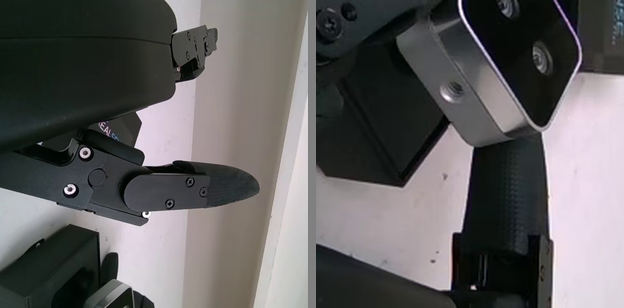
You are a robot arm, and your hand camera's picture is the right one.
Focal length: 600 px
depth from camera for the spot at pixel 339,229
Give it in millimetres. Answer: Along the camera's viewing axis, the spot at pixel 339,229 is 218mm out.
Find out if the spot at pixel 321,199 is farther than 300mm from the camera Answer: nope
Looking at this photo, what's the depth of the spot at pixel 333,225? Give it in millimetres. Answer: The spot at pixel 333,225 is at a depth of 215mm.
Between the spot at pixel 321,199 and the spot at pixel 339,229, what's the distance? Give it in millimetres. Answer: Measured point to point, the spot at pixel 321,199 and the spot at pixel 339,229 are 15mm apart.
